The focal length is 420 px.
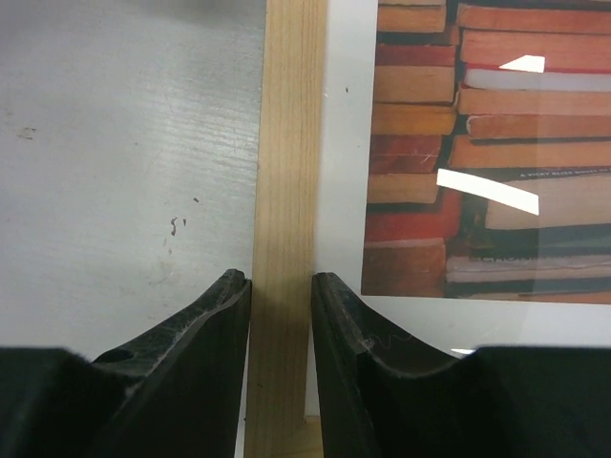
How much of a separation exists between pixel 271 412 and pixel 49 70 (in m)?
0.182

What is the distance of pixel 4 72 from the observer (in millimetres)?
188

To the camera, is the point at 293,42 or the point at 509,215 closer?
the point at 293,42

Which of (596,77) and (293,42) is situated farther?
(596,77)

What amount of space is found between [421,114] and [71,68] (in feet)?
0.533

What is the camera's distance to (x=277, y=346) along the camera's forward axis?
14.1 cm

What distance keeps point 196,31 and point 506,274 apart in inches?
7.02

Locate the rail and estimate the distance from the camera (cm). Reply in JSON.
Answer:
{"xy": [290, 143], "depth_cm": 14.9}

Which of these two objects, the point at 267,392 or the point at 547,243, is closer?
the point at 267,392

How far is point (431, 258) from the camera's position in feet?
0.594

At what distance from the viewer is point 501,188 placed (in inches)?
7.22

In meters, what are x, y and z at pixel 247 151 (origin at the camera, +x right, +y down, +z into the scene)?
(-0.027, -0.036, 0.191)

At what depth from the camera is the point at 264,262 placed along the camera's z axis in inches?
5.65

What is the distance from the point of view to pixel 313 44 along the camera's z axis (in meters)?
0.151

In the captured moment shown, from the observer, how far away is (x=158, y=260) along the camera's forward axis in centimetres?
19.1

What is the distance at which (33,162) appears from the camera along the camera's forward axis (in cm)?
18.9

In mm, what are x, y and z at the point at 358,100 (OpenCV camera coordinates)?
(23, -55, 180)

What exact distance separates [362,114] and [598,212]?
4.45 inches
